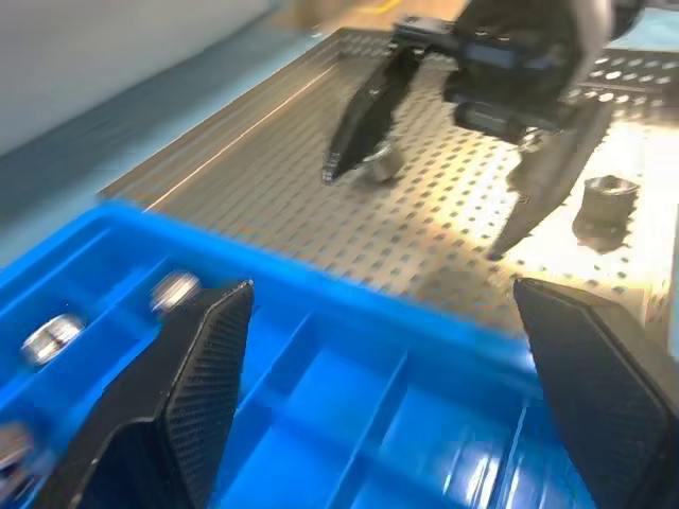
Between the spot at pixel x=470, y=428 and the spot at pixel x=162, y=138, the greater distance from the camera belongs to the spot at pixel x=162, y=138.
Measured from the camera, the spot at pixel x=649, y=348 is 7cm away.
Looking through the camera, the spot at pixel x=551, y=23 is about 15cm away.
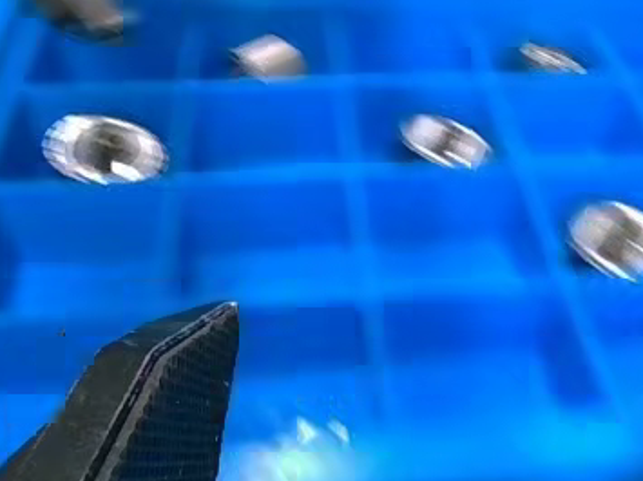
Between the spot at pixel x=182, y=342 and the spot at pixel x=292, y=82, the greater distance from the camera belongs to the spot at pixel x=292, y=82.
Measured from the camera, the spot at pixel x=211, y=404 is 9cm away.
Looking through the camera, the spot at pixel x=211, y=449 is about 9cm away.
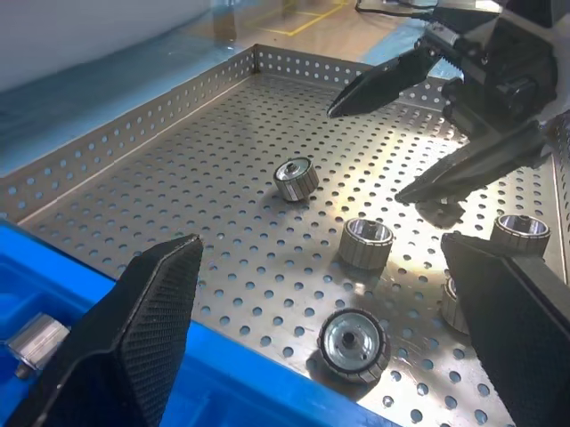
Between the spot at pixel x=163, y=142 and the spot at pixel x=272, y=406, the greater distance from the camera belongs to the spot at pixel x=163, y=142.
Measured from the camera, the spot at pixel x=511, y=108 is 18cm away.
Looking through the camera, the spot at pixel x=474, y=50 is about 18cm away.
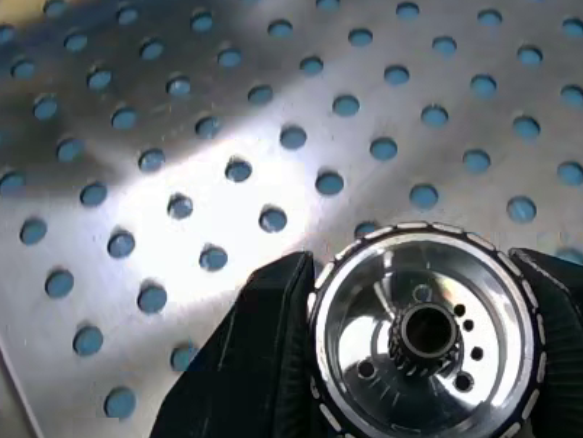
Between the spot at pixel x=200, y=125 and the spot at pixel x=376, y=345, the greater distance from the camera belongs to the spot at pixel x=200, y=125.
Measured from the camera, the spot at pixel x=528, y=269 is 9cm away.
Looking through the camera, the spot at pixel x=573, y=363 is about 7cm away.
